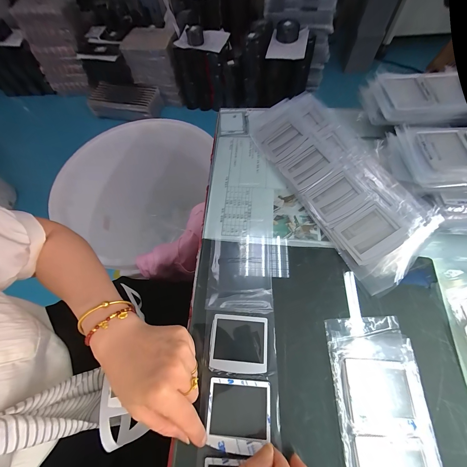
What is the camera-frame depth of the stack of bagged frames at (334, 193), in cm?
34.5
